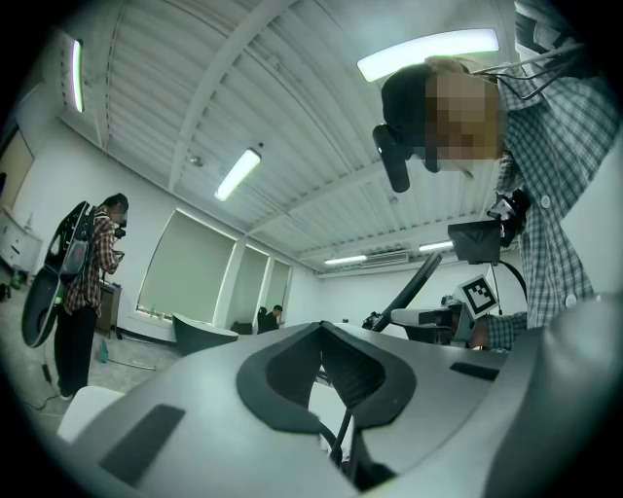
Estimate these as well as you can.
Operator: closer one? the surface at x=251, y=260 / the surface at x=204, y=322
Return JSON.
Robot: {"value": "surface at x=204, y=322"}
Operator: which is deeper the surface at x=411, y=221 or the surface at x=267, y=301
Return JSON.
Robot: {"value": "surface at x=267, y=301"}
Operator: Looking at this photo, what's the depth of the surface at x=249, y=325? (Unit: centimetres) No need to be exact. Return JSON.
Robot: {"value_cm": 322}
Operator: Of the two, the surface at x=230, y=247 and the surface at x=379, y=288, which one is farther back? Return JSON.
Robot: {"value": "surface at x=379, y=288"}
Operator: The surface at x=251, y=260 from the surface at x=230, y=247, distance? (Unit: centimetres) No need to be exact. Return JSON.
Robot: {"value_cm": 65}
